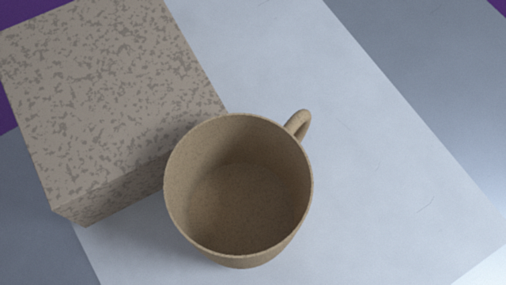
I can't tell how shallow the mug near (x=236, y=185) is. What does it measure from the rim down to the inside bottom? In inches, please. 4
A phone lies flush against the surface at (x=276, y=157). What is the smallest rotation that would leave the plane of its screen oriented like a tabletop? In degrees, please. 88
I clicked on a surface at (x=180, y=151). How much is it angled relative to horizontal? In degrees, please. 89
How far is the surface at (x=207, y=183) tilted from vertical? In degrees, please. 89
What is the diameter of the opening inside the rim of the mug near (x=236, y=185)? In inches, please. 4
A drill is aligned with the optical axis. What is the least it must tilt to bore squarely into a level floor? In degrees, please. 21
